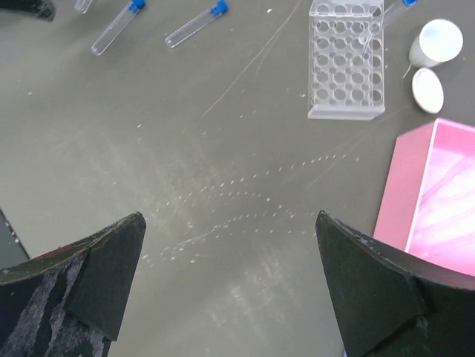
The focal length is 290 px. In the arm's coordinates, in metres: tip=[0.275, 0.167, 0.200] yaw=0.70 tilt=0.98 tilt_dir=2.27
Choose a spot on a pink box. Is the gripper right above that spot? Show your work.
Pink box: pixel (426, 219)
Going straight down, the gripper lands at: (231, 215)
Gap right in the picture ≈ 0.222 m
Gap up in the picture ≈ -0.004 m
Picture right, in the arm's axes = (cos(yaw), sin(yaw)) = (cos(0.70), sin(0.70)) = (0.765, 0.644)
Picture up, in the arm's axes = (-sin(yaw), cos(yaw)) = (-0.644, 0.765)
Move = gap right × picture right + gap up × picture up = 0.222 × (0.765, 0.644) + (-0.004) × (-0.644, 0.765) = (0.172, 0.140) m
Target = tip + move = (0.275, 0.167) + (0.172, 0.140) = (0.447, 0.307) m
Distance to move = √(0.172² + 0.140²) = 0.222 m
Lined up (within 0.02 m)? 0.222 ≥ 0.02, so no
